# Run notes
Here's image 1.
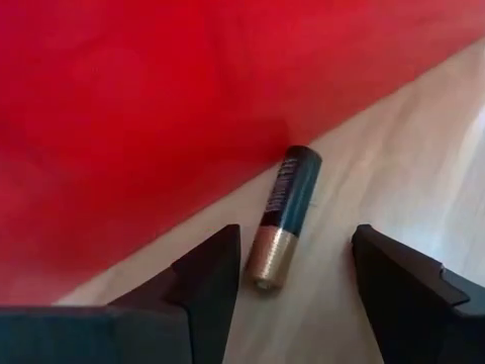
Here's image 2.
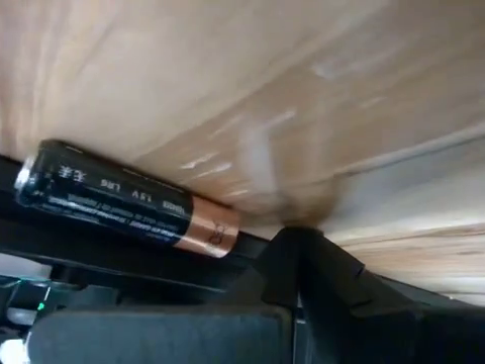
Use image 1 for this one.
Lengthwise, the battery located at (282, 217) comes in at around 4.9 cm.
